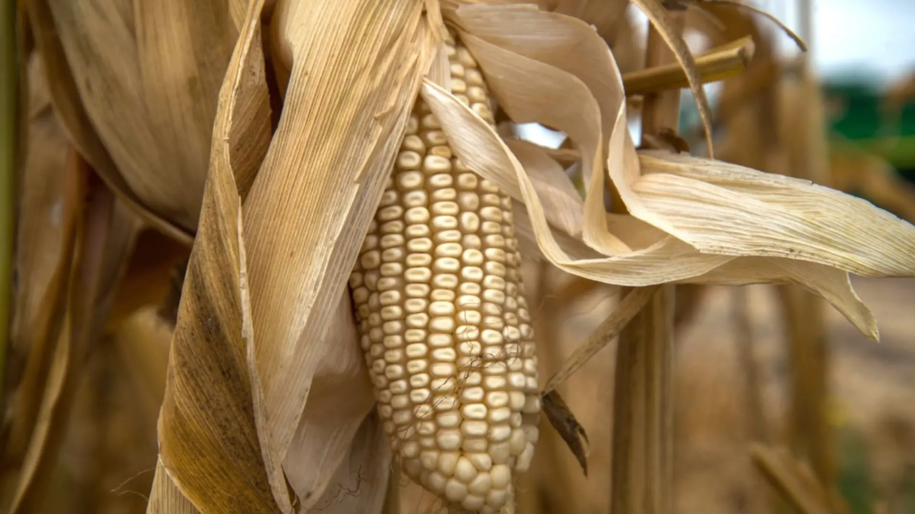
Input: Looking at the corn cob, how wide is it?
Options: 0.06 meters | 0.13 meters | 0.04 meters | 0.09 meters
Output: 0.06 meters
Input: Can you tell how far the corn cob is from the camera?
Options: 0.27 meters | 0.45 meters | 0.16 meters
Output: 0.27 meters
